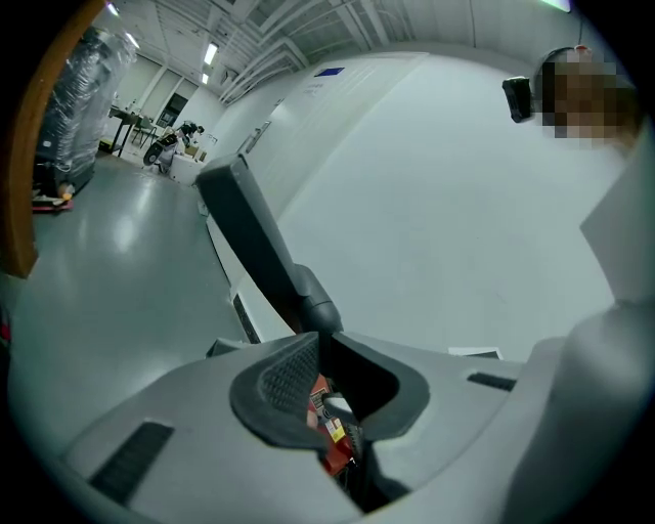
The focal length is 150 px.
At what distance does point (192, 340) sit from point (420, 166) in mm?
1243

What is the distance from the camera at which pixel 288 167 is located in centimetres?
81.4

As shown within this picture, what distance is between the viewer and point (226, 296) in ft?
3.01

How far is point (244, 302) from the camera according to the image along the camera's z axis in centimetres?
85.5

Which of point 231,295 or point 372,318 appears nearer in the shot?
point 372,318

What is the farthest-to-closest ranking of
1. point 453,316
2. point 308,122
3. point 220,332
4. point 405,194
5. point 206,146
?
point 206,146
point 308,122
point 220,332
point 405,194
point 453,316

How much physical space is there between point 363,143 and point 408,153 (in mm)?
211

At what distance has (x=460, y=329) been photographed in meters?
0.34

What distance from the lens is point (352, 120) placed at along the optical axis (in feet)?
2.10

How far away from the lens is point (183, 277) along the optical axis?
2.571 ft

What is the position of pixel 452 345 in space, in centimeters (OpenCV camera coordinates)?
(37.2, 25.4, 34.3)

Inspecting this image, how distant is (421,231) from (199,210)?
222.1 centimetres

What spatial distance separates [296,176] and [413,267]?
715mm

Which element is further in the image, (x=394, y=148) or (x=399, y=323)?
(x=394, y=148)

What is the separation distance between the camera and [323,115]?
2.467 ft

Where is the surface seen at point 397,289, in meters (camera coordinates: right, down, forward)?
(0.224, 0.094, 0.454)

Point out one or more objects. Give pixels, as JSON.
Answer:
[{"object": "nozzle", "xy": [257, 242]}]

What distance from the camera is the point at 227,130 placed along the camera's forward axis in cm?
216.1
